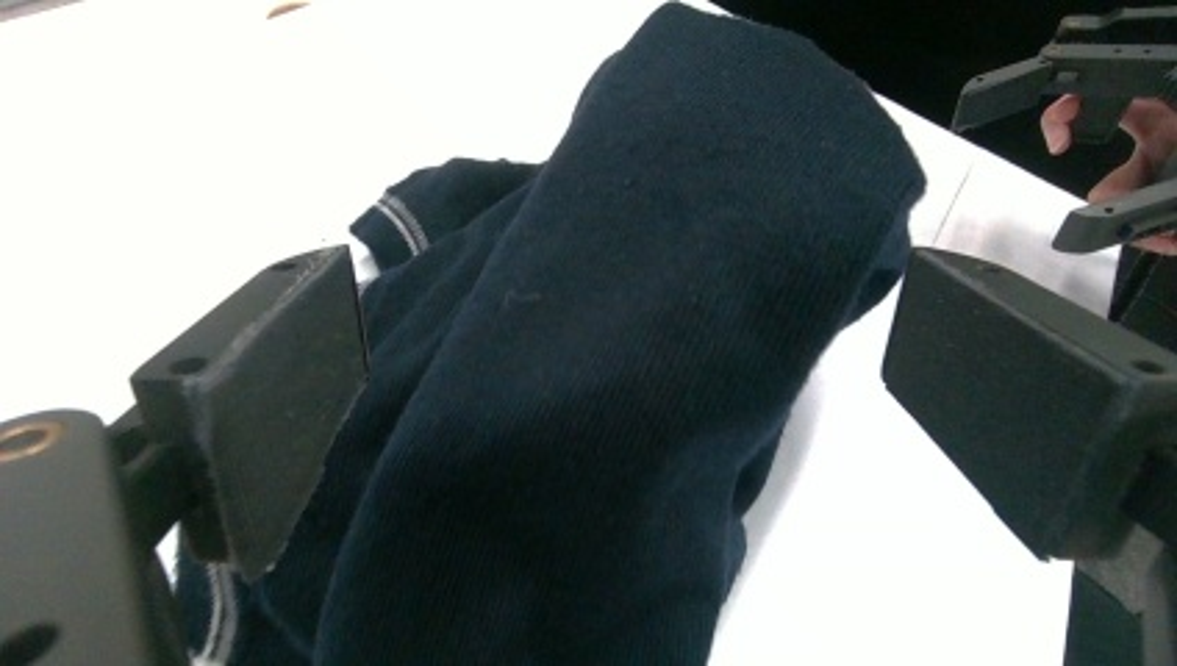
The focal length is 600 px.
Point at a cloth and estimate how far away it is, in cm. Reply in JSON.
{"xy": [614, 295], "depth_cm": 12.3}
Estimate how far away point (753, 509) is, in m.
0.24
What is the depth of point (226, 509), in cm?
6.5
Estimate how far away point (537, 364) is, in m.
0.12
